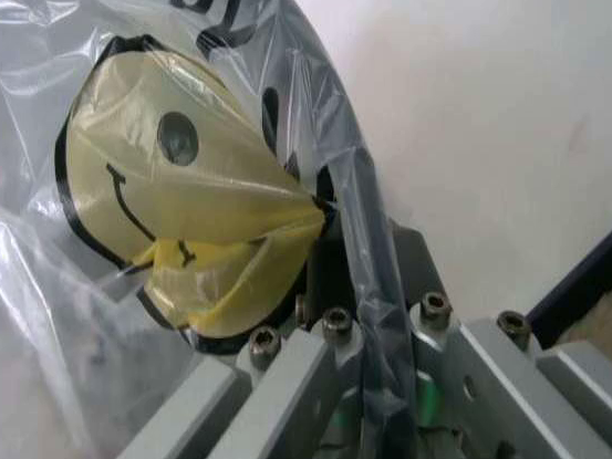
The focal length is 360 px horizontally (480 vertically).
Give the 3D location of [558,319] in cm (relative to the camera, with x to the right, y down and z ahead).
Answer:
(31.0, 8.3, 42.6)

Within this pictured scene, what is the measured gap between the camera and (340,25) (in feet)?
1.11

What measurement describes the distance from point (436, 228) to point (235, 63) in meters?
0.33

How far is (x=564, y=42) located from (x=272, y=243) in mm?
375

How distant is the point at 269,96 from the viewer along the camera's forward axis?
0.11m

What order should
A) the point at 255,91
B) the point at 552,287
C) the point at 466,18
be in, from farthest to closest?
the point at 552,287, the point at 466,18, the point at 255,91

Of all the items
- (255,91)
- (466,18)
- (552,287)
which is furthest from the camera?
(552,287)

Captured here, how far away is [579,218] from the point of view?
1.294 ft

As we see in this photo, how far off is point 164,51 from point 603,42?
0.42m

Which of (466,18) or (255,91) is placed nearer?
(255,91)

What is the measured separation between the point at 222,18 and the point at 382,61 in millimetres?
265

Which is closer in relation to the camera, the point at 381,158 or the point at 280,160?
the point at 280,160

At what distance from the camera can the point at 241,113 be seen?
0.12 m

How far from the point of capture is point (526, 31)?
0.34 metres

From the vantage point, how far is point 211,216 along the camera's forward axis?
0.408ft

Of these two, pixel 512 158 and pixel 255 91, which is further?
pixel 512 158

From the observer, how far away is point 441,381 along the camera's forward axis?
0.09 metres

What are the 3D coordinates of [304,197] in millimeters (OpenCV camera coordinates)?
(0, -8, 119)

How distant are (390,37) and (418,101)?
2.22 inches

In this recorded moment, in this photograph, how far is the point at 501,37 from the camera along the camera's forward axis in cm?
34.1

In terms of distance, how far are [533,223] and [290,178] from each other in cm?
38.4

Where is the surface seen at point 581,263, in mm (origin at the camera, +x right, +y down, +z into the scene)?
(327, 31, 409)

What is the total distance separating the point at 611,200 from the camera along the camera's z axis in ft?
1.28
